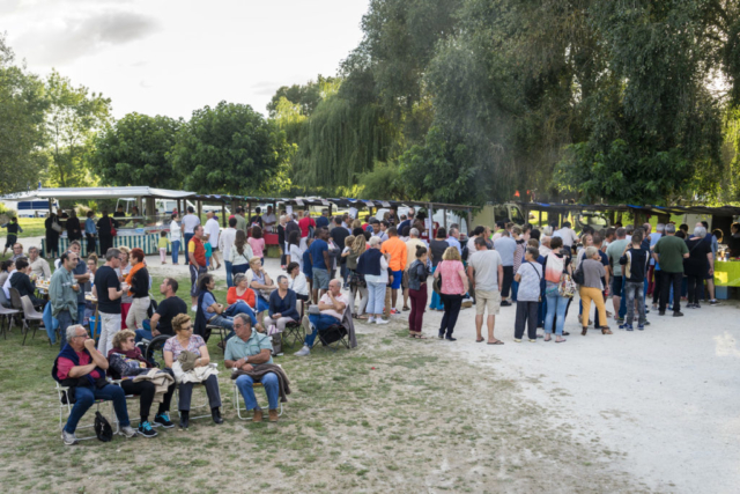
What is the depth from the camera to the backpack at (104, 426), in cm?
620.3
